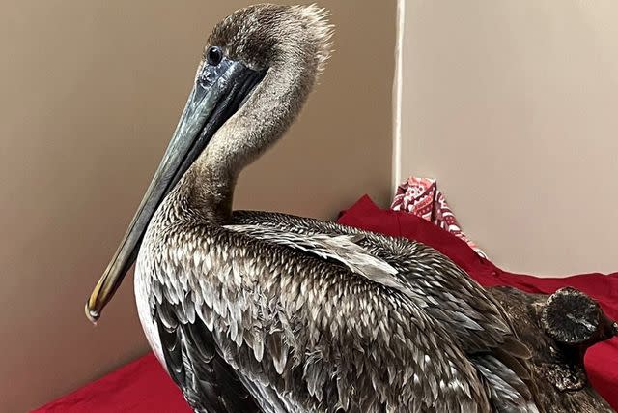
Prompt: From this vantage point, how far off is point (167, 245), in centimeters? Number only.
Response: 71.0

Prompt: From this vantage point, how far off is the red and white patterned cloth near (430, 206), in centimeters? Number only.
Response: 127.6

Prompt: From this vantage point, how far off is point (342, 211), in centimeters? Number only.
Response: 126.2

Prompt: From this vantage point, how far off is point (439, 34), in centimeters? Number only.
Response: 121.9

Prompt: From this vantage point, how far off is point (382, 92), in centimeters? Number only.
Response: 126.2

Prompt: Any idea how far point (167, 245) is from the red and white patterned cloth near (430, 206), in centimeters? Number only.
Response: 62.1

